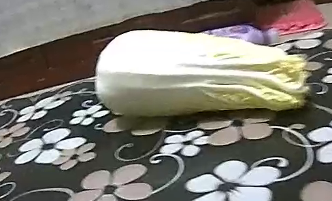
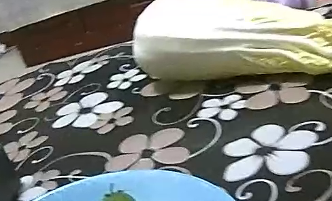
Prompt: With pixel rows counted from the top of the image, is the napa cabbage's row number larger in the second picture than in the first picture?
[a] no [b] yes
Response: [a] no

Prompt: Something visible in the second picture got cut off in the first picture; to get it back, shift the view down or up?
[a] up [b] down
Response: [b] down

